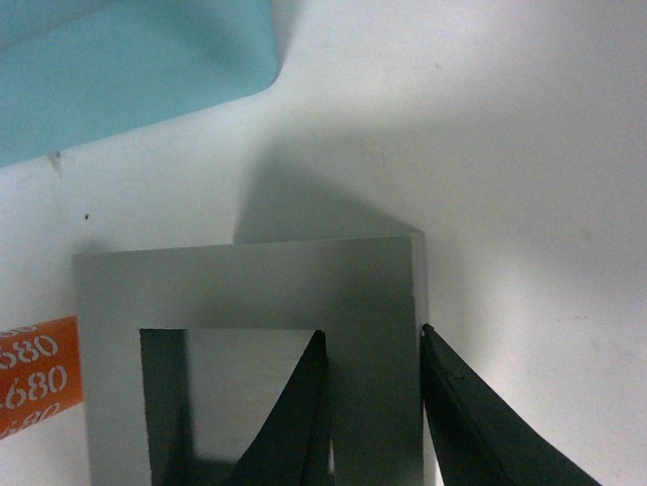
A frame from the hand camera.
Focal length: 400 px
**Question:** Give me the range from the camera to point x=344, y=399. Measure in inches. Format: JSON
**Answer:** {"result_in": 3.6}

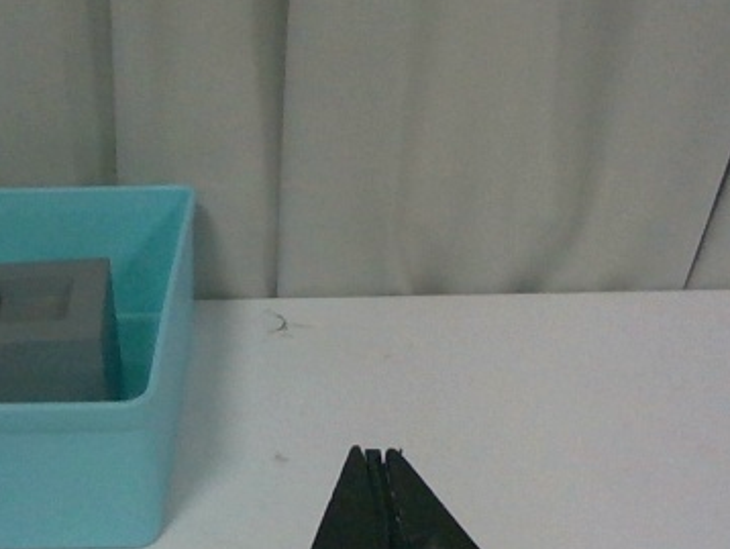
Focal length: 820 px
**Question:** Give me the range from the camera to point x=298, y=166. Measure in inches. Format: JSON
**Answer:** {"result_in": 21.9}

